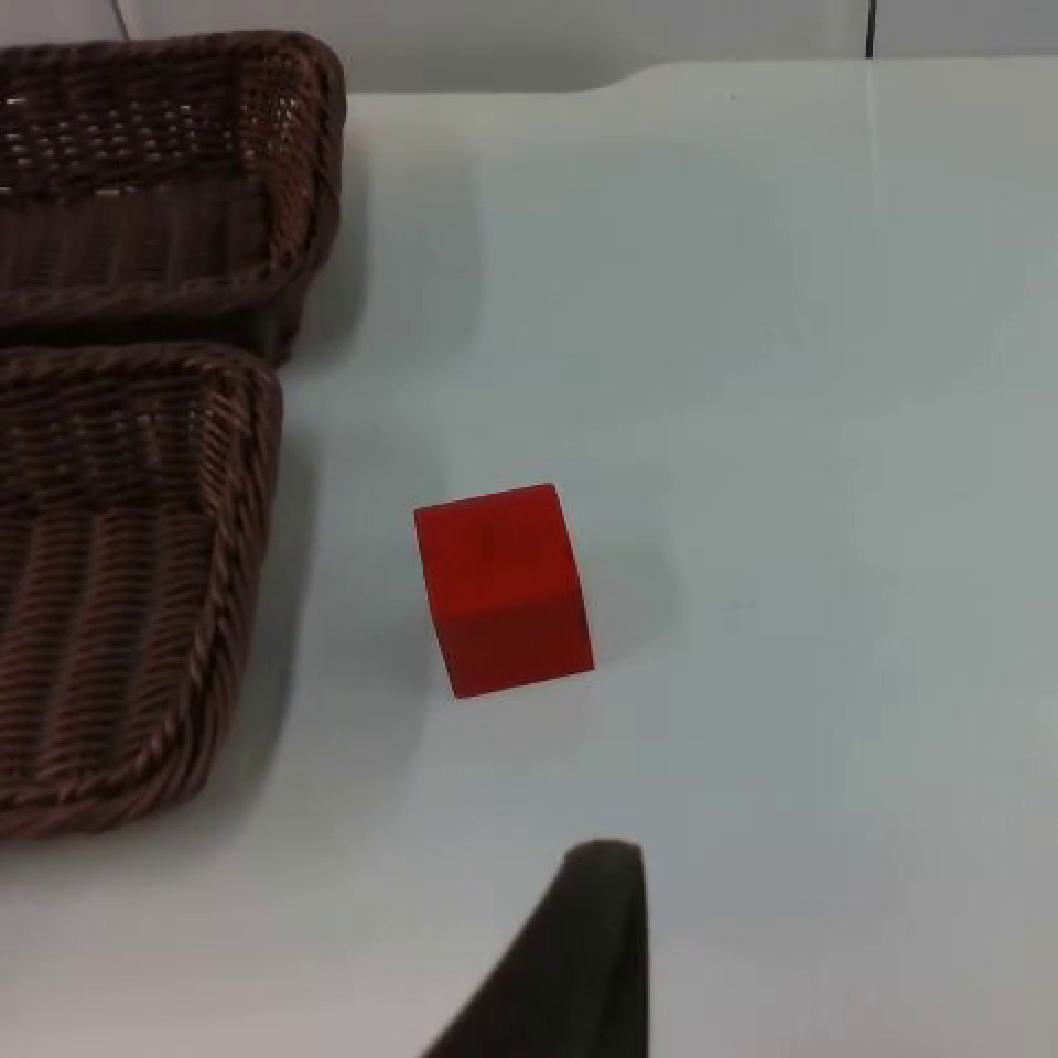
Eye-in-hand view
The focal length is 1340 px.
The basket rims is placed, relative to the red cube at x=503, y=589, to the left in this shot.
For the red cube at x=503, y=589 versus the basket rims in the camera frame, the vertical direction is down.
